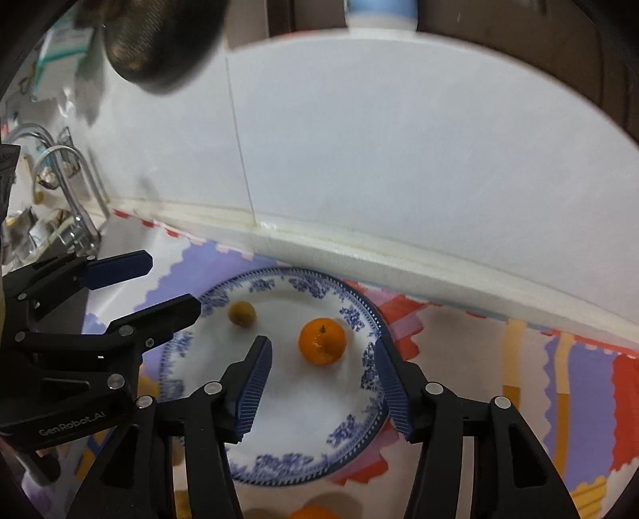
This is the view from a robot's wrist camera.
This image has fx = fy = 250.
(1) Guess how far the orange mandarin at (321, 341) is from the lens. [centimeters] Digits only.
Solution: 18.9
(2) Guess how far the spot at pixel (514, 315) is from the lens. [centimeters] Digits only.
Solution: 20.2
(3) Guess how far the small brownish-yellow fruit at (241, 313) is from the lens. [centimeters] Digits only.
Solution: 22.4
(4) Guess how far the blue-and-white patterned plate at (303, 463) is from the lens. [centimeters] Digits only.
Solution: 13.9
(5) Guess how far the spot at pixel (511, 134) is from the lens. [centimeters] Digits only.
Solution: 11.6
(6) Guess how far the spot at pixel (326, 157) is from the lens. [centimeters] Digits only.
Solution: 19.5
